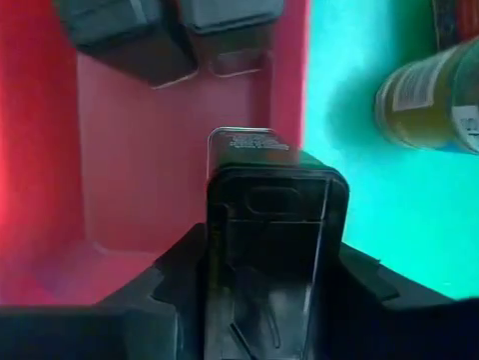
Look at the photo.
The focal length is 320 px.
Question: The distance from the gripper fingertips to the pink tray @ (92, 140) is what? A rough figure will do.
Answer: 0.12 meters.

